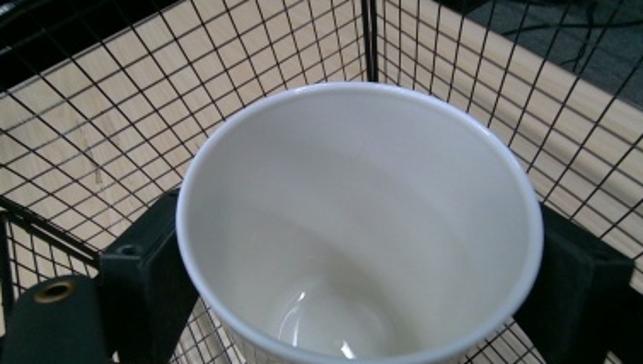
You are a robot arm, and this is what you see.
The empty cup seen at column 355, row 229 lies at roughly 11.6 cm from the camera.
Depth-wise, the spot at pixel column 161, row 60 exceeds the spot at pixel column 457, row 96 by 8.9 cm.
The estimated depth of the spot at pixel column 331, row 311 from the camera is 12.8 cm.
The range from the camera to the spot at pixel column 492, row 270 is 7.9 cm.
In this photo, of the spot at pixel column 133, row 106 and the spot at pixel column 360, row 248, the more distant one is the spot at pixel column 133, row 106.
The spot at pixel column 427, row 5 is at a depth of 34.1 cm.
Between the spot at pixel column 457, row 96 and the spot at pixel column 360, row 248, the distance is 20.2 cm.
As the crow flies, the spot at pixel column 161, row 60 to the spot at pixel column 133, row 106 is 6.4 cm.
